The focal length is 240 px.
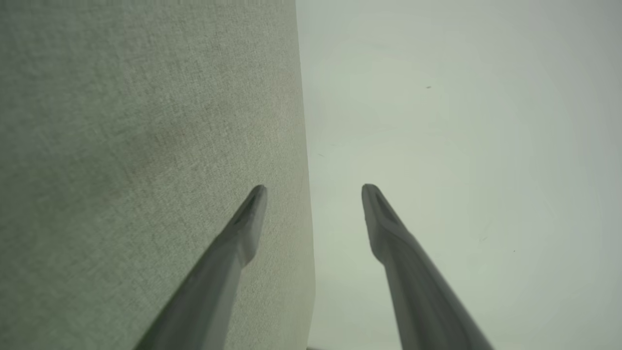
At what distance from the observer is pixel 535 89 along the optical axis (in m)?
0.492

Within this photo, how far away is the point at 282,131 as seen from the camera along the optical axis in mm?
284

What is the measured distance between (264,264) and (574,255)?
2.787 ft

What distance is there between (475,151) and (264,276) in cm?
59.4

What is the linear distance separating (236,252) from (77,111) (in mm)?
79

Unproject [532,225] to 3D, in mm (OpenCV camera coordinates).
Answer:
(624, 113, 647)

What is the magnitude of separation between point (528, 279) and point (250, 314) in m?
0.802

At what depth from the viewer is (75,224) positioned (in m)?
0.086

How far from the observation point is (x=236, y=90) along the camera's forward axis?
0.175 m

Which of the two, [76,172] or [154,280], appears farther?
[154,280]

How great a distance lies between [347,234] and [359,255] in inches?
4.30

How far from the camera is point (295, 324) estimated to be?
1.361 ft

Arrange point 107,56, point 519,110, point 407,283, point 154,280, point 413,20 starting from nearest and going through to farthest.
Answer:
point 407,283 → point 107,56 → point 154,280 → point 413,20 → point 519,110

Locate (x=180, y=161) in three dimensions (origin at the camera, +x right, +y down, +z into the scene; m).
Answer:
(-0.073, -0.014, 0.129)

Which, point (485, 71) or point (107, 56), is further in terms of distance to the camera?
point (485, 71)

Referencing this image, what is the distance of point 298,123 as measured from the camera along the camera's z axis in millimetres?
383

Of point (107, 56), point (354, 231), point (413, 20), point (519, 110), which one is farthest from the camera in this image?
point (354, 231)

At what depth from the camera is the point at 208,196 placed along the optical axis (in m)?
0.154

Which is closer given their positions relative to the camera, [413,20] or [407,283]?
[407,283]

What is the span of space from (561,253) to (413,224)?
0.387 meters

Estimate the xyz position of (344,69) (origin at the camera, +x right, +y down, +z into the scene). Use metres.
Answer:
(0.072, -0.265, 0.534)

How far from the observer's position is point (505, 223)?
666 mm

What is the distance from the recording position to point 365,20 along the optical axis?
478 millimetres
